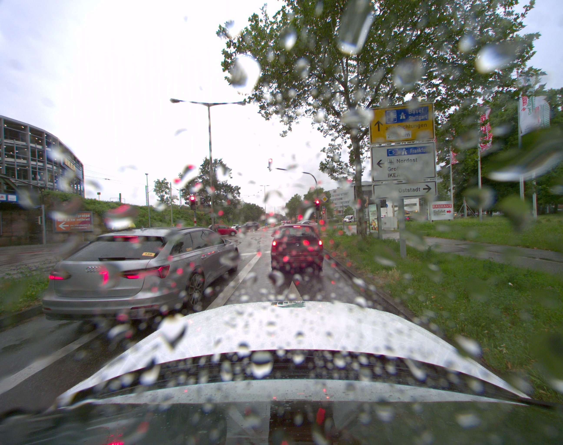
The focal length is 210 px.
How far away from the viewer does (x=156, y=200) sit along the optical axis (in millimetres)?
45956

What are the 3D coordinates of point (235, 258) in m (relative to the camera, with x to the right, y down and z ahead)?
(-1.58, 1.17, 6.73)

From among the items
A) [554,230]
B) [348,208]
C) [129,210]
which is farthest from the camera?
[129,210]

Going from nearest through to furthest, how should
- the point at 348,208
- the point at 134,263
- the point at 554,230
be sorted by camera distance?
the point at 134,263 < the point at 348,208 < the point at 554,230

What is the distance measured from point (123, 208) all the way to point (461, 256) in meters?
49.4

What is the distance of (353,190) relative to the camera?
7146mm

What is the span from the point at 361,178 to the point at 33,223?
40.7 metres

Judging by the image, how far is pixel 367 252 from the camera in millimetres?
8102

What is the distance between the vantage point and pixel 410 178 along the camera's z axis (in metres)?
6.68

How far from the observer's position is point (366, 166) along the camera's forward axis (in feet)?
22.7

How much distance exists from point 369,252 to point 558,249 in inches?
255

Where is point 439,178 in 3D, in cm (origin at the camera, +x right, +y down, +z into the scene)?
(471, -130, 642)

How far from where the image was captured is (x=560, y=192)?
8.09 m

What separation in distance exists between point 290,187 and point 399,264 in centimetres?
1176

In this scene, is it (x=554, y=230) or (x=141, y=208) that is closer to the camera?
(x=554, y=230)

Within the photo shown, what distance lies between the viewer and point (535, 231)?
37.3ft

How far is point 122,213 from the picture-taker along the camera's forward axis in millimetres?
35013

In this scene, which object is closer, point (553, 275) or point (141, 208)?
point (553, 275)

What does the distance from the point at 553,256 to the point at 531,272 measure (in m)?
4.19

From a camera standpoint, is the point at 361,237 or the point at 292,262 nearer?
the point at 292,262

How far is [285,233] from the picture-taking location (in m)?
6.24

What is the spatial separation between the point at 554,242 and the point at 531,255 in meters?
3.00

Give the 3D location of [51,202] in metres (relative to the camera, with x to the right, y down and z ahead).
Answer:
(-31.66, -2.53, 28.48)
